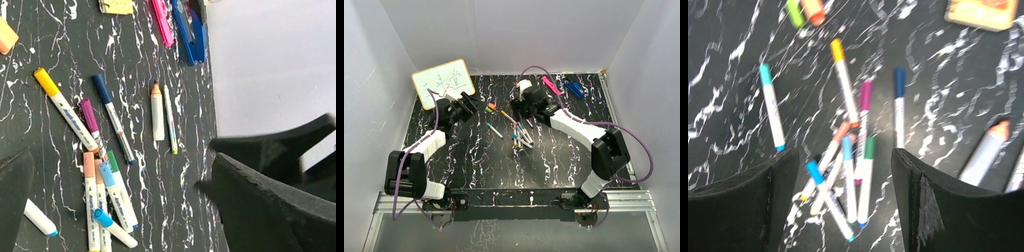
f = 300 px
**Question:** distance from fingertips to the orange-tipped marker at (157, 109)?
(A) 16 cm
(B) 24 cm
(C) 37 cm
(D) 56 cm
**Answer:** C

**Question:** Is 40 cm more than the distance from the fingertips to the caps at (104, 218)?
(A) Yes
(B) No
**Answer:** A

